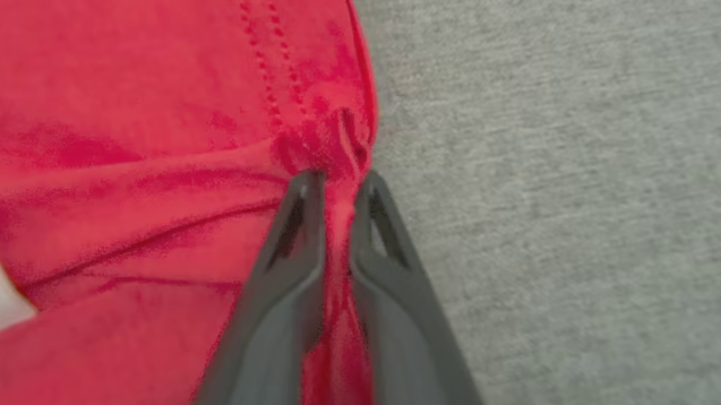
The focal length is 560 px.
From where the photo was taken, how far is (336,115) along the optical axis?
0.335ft

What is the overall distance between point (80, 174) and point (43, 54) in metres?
0.028

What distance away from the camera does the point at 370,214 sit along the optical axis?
3.59 inches

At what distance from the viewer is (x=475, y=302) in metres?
0.101

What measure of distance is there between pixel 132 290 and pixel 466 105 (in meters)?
0.072

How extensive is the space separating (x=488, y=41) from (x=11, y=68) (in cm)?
9.8

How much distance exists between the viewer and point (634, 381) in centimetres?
9.9

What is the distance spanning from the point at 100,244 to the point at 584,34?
0.104 meters

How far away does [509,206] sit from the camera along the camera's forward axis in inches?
4.16

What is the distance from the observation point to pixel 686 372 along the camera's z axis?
10.0 centimetres

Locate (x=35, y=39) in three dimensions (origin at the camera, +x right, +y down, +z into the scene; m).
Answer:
(-0.067, -0.033, 0.107)

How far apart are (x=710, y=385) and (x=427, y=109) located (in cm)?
6.6

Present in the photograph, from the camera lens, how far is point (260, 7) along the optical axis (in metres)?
0.106

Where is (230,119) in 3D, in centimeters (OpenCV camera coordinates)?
(-2.5, -1.6, 10.6)

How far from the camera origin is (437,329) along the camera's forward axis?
0.230ft

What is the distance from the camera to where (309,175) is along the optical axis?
0.323 feet

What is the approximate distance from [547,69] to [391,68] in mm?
31

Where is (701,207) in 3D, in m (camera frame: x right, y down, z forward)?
(0.062, 0.001, 0.107)
